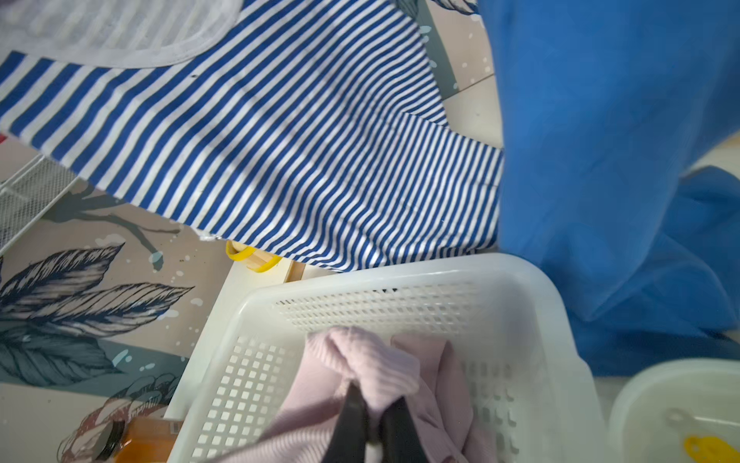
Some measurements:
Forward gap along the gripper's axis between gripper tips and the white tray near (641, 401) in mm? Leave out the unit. 24
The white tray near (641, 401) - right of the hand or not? yes
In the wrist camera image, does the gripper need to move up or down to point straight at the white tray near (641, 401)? down
